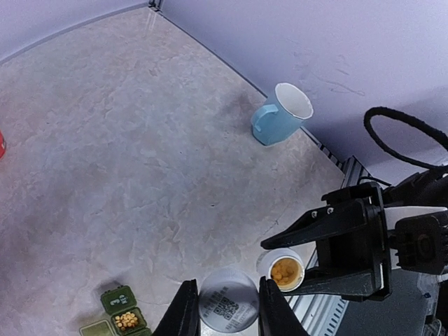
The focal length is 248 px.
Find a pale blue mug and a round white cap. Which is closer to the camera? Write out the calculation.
Pale blue mug: pixel (279, 114), depth ≈ 40.2 cm
Round white cap: pixel (228, 301), depth ≈ 8.7 cm
Compare the depths: 8.7 < 40.2
Answer: round white cap
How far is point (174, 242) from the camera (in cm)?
33.7
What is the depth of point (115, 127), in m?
0.38
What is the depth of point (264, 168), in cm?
46.3
